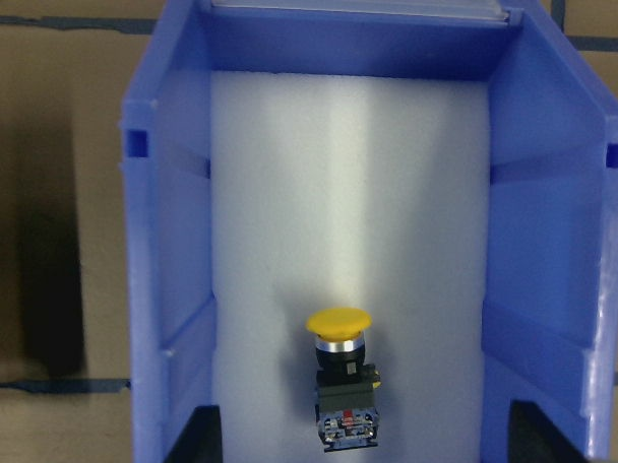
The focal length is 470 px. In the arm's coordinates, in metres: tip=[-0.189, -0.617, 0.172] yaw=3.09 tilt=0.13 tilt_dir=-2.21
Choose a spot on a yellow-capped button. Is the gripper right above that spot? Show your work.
Yellow-capped button: at (332, 324)
Where the gripper would land: (334, 342)
Gap right in the image ≈ 0.001 m
Gap up in the image ≈ 0.009 m
Image right, in the arm's axes = (cos(yaw), sin(yaw)) = (cos(3.09), sin(3.09)) = (-0.999, 0.052)
Image up, in the arm's axes = (-sin(yaw), cos(yaw)) = (-0.052, -0.999)
Move = gap right × image right + gap up × image up = 0.001 × (-0.999, 0.052) + 0.009 × (-0.052, -0.999) = (-0.001, -0.009) m
New position = tip + move = (-0.189, -0.617) + (-0.001, -0.009) = (-0.190, -0.626) m
Length of the move = √((-0.001)² + (-0.009)²) = 0.009 m
Lined up (within 0.02 m)? 0.009 < 0.02, so yes
